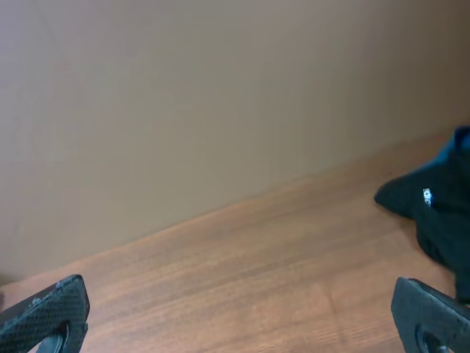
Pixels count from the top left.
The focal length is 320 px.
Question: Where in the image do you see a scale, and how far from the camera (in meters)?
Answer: can't see any scale

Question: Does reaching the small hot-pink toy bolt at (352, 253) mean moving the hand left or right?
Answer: not in frame

